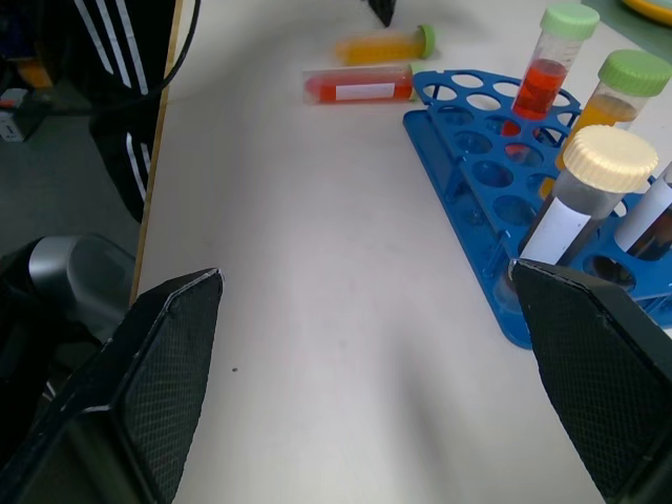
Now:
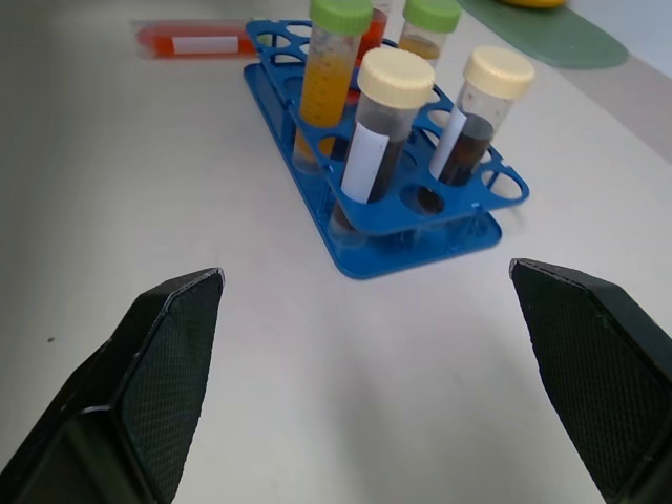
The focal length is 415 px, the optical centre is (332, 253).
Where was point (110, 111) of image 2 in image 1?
[284, 157]
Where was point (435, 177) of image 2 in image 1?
[622, 249]
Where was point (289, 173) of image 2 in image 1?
[450, 226]
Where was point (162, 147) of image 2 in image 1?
[330, 194]
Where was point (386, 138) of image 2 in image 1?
[588, 217]
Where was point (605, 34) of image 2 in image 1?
out of view
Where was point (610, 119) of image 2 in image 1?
out of view
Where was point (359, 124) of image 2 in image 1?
[557, 199]
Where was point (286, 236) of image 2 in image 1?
[449, 294]
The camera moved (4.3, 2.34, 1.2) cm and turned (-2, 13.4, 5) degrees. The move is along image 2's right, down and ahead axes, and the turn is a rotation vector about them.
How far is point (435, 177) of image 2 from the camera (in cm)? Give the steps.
In image 1: (622, 249)
Lens distortion: small
With the camera's turn undone = (622, 249) rotated by (2, -13.4, -5) degrees = (495, 217)
Shift in x = 495 - 435 = 60 px
Pixels from centre = 495 - 332 = 163 px
Depth = (focal length * move right - pixels from centre * move ahead) / shift = (415 * 4.3 - 163 * 1.2) / 60 = (1784.5 - 195.6) / 60 = 1588.9 / 60 = 26.5 cm
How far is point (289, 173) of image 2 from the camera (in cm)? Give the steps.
In image 1: (450, 226)
Lens distortion: small
With the camera's turn undone = (450, 226) rotated by (2, -13.4, -5) degrees = (347, 207)
Shift in x = 347 - 289 = 58 px
Pixels from centre = 347 - 332 = 15 px
Depth = (focal length * move right - pixels from centre * move ahead) / shift = (415 * 4.3 - 15 * 1.2) / 58 = (1784.5 - 18) / 58 = 1766.5 / 58 = 30.5 cm
